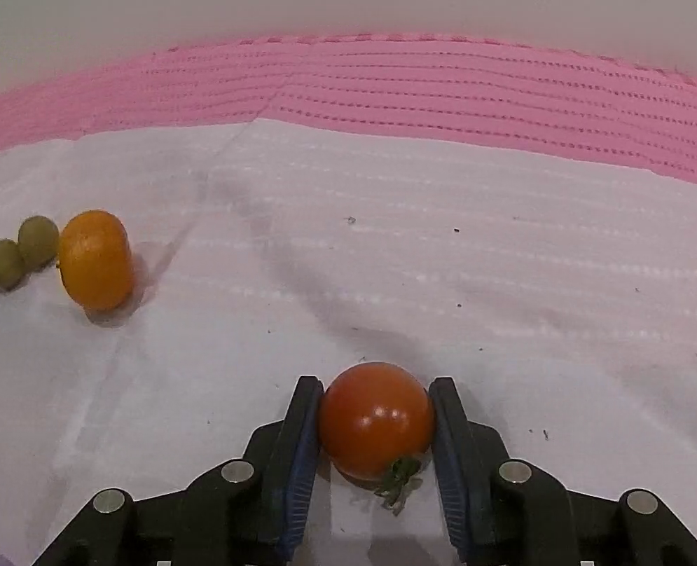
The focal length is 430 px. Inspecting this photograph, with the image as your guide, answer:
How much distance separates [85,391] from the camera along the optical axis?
135mm

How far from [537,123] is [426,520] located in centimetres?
21.9

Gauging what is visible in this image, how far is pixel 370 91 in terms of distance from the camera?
0.831 ft

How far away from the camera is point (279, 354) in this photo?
140 mm

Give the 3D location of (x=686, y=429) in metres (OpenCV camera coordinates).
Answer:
(0.114, 0.051, 0.108)

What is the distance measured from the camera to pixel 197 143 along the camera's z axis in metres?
0.225

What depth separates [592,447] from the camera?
0.365 ft

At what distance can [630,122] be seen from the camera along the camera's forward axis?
0.743 feet

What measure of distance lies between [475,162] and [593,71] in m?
0.167

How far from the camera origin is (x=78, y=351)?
146 mm

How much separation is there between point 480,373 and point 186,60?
1.114 ft

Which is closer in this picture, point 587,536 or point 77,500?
point 587,536

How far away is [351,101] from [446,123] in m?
0.061

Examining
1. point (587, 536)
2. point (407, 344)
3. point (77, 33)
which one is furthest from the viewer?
point (77, 33)

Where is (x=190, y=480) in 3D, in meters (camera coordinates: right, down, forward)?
(-0.048, 0.059, 0.113)

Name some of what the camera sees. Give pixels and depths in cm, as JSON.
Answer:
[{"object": "red tomato", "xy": [375, 419], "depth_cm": 9.9}]

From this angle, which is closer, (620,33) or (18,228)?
(18,228)

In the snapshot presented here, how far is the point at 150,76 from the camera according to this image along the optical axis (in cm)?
30.8
